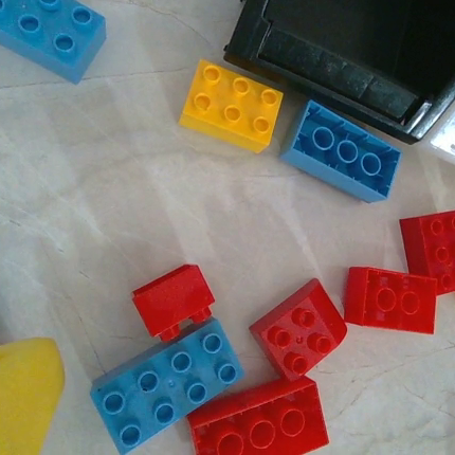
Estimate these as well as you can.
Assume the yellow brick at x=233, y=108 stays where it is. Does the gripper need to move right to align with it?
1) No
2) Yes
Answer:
1
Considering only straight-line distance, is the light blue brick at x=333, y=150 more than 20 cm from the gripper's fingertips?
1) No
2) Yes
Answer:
1
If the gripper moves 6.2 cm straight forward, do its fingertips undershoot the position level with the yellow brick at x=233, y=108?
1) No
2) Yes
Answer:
2
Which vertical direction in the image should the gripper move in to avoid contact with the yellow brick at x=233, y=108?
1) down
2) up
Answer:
1
